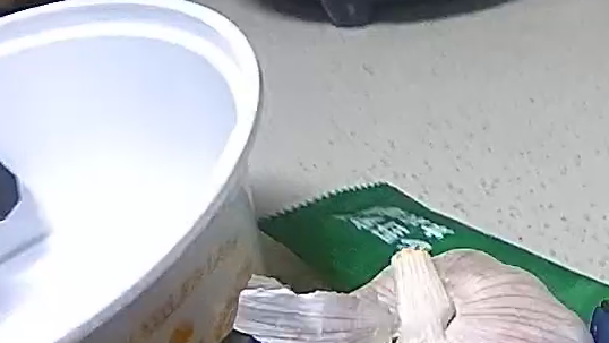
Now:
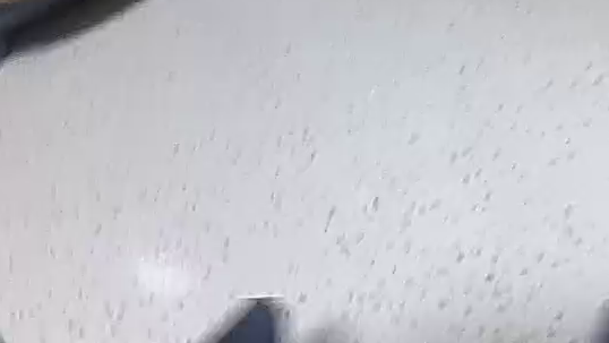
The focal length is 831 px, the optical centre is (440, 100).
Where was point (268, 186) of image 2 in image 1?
[608, 131]
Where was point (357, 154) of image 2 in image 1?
out of view
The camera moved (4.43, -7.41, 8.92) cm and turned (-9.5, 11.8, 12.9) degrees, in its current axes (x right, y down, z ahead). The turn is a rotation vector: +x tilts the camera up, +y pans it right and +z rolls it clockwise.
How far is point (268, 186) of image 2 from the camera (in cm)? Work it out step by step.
In image 1: (608, 131)
Lens distortion: small
Without the rotation = (608, 131) rotated by (9.5, -11.8, -12.9) degrees = (424, -25)
Disparity in y = -25 − 186 = -211 px
Pixels from centre = -25 − 100 = -125 px
Depth = (focal length × move down − pixels from centre × move ahead) ÷ disparity = (831 × (-7.41) − (-125) × 8.92) ÷ (-211) = (-6157.71 − (-1115)) ÷ (-211) = -5042.71 ÷ (-211) = 23.9 cm
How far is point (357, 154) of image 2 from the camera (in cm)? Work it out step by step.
In image 1: out of view, so can't triangulate
Estimated depth ≈ 24.0 cm
